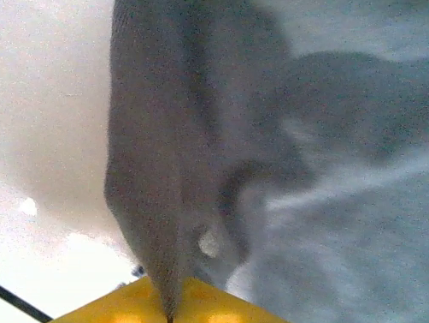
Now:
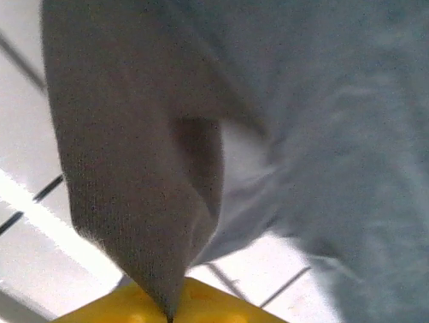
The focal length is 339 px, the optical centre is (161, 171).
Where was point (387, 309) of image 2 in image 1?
out of view
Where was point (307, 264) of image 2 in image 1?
out of view
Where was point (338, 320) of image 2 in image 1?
out of view
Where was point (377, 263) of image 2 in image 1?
out of view
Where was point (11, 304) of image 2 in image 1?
out of view
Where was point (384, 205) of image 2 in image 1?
out of view
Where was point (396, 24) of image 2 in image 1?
out of view
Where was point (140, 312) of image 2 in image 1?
on the gripper
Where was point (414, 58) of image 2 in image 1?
out of view
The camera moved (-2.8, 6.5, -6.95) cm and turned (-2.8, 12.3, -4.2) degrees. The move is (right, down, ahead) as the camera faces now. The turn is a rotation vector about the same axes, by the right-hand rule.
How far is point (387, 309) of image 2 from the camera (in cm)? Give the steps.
In image 1: out of view, so can't triangulate
Estimated depth ≈ 34.8 cm
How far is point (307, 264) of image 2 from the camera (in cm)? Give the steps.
In image 1: out of view, so can't triangulate
Estimated depth ≈ 27.9 cm
